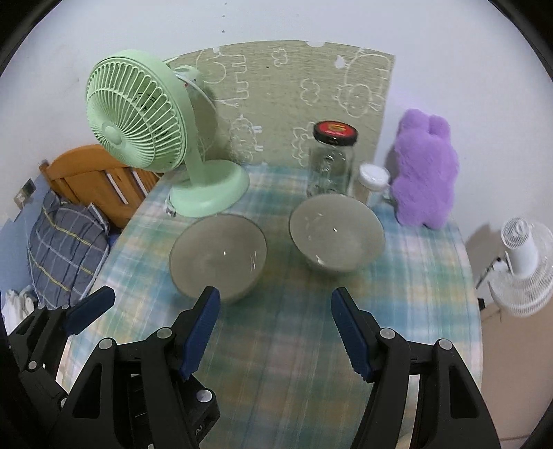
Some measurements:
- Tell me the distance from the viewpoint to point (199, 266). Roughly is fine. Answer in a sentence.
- The range from the camera to point (199, 266) is 283 millimetres.
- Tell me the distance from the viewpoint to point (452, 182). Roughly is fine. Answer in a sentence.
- The range from the camera to point (452, 182) is 277 millimetres.
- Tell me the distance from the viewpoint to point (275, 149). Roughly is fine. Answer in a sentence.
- The range from the camera to point (275, 149) is 448 millimetres.
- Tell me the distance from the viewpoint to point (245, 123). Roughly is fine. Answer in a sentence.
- The range from the camera to point (245, 123) is 407 millimetres.
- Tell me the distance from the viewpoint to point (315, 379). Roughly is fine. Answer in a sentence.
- The range from the camera to point (315, 379) is 215 millimetres.
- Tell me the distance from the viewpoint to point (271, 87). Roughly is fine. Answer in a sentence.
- The range from the camera to point (271, 87) is 333 millimetres.
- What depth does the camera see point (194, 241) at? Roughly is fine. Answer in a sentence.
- In camera coordinates, point (194, 241) has a depth of 282 millimetres.
